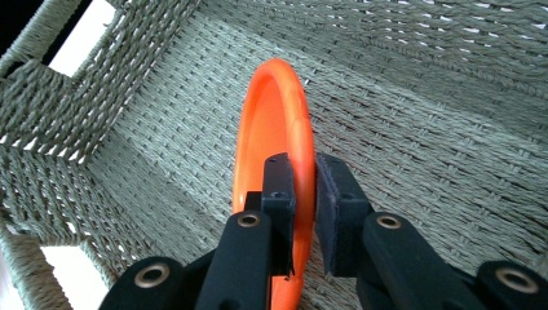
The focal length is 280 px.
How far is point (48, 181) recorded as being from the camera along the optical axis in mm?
248

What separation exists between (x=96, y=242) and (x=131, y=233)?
44 millimetres

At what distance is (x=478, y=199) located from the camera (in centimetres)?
17.3

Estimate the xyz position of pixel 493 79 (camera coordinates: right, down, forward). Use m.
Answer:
(0.146, -0.050, 0.186)

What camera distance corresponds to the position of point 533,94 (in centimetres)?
17.7

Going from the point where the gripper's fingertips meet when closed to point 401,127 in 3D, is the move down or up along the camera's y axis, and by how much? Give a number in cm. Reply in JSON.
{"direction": "up", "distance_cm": 2.7}

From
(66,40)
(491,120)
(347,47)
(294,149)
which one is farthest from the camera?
(66,40)

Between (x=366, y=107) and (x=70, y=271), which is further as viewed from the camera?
(x=70, y=271)

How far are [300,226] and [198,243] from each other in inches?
6.98

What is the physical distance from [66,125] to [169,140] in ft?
0.356

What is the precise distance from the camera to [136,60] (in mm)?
307

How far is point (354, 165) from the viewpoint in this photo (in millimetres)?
208

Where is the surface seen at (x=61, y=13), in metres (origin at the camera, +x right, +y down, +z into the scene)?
(-0.184, -0.123, 0.242)

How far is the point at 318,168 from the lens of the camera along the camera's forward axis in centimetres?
9.2

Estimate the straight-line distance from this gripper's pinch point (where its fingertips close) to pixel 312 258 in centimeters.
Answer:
11.4

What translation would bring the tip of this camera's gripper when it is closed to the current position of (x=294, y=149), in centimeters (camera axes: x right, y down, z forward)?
(-0.2, -0.8, -1.8)

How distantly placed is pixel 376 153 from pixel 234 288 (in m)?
0.178

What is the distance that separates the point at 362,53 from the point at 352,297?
184mm

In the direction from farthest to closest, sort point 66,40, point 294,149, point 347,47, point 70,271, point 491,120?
1. point 66,40
2. point 70,271
3. point 347,47
4. point 491,120
5. point 294,149

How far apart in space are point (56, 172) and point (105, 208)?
0.060 meters

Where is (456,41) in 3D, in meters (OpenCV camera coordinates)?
(0.116, -0.071, 0.176)

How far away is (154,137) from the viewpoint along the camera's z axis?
297 millimetres

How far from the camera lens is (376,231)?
6.3cm

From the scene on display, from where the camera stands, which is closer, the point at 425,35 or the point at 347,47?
the point at 425,35

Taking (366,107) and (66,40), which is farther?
(66,40)

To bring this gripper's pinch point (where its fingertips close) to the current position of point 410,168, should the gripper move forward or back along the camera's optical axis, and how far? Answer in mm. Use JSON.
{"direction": "forward", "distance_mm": 80}

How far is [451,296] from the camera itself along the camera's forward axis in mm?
45
